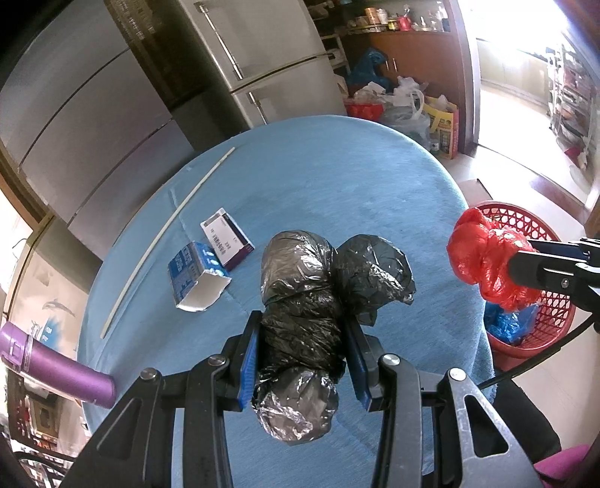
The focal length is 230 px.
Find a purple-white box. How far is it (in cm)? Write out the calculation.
Location: (227, 240)
Endpoints: (213, 249), (240, 228)
Size in the image = √((240 − 213)² + (249 − 228)²) = 34 px
True size ≈ 4.8 cm
Depth = focal length × true size / size in the image = 230 × 4.8 / 34 = 32.5 cm
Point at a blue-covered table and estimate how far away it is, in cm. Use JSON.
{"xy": [338, 180], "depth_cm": 32.1}
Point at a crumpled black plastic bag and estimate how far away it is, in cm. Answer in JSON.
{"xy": [311, 300], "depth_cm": 10.5}
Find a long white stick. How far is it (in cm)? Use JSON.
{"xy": [164, 229], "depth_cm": 42.9}
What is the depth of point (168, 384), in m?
0.064
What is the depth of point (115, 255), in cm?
49.5
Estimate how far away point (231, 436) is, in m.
0.165
